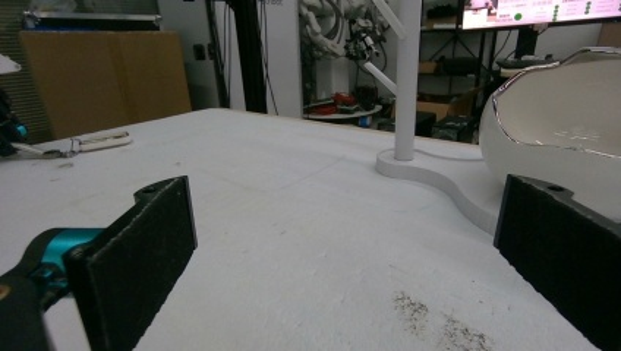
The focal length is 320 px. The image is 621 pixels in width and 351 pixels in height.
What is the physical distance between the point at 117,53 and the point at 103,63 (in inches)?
3.67

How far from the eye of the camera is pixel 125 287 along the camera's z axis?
0.060 metres

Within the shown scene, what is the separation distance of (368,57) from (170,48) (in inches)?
66.90

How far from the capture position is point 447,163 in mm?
318

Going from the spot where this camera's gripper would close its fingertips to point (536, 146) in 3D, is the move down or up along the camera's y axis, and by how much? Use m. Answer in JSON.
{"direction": "up", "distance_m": 0.024}

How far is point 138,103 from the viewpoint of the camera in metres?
1.829

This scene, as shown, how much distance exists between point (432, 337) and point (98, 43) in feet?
6.642

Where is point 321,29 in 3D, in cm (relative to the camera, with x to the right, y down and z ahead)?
(9.9, -126.8, 277.0)

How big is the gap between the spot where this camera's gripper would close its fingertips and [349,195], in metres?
0.183

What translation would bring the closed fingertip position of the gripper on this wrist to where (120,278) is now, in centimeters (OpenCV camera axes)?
(-4.4, 1.3, -5.3)

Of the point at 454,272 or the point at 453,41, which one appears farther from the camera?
the point at 453,41

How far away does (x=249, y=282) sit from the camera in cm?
19.2

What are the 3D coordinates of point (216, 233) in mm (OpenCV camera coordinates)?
(-73, 45, 246)

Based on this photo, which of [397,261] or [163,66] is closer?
[397,261]

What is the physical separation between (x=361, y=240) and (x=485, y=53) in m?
3.059

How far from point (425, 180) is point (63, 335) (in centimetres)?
28.8

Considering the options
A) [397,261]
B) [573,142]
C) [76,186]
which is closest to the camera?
[397,261]

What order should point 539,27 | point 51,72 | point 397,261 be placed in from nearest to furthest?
point 397,261
point 539,27
point 51,72

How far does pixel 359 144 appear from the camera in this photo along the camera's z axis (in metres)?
0.433

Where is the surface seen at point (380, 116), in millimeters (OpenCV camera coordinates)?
(691, -582, 3148)

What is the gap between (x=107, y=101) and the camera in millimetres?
1731

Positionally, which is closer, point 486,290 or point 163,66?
point 486,290

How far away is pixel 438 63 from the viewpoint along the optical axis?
261.6 cm

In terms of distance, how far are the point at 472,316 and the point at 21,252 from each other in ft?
1.013

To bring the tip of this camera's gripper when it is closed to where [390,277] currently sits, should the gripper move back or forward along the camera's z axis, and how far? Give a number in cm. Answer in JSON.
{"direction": "forward", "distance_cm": 7.8}

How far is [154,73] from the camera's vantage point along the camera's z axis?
1.862 meters

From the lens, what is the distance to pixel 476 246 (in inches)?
8.34
